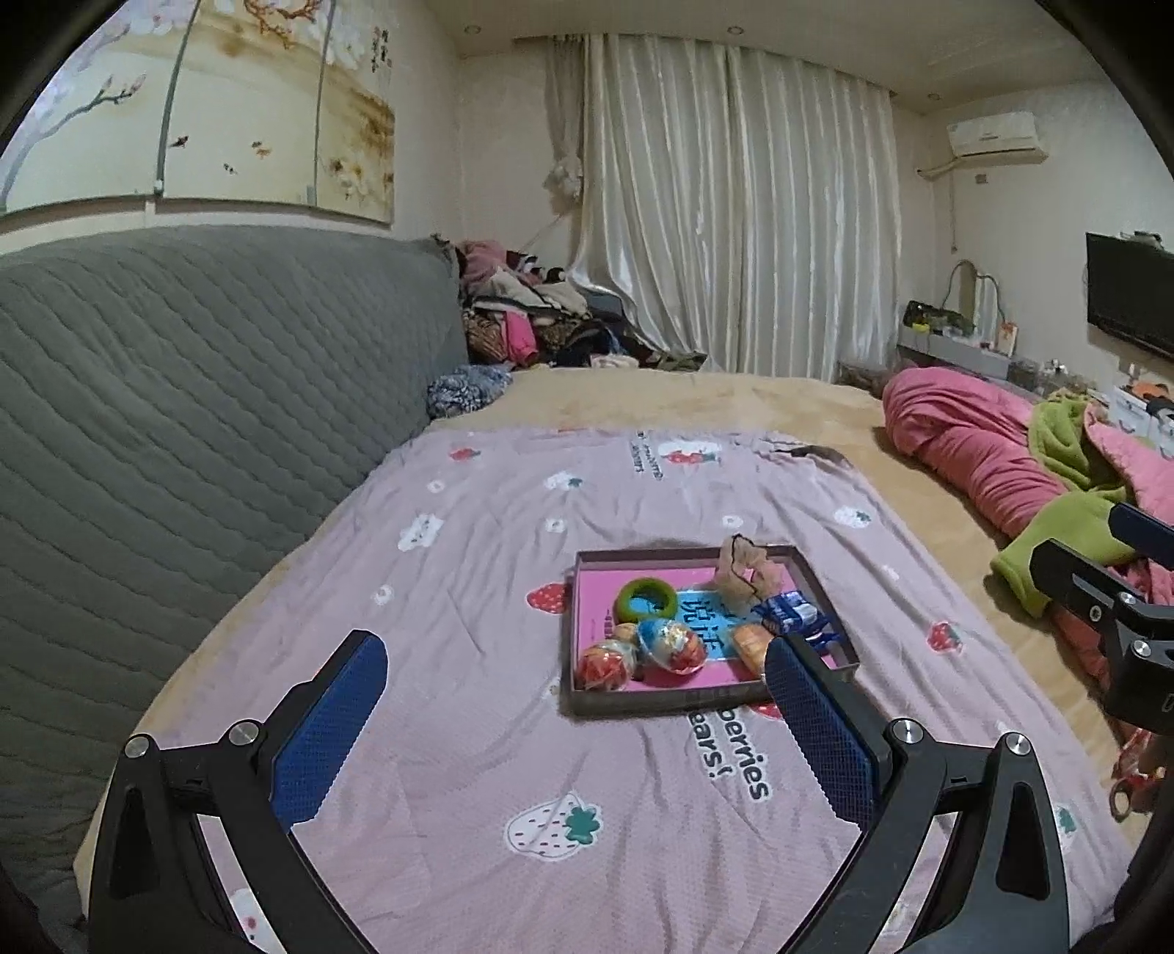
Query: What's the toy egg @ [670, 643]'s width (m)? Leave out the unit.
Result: 0.048
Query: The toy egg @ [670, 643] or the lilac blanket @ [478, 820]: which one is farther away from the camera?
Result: toy egg
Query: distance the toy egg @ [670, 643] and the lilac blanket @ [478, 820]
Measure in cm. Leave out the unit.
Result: 24.0
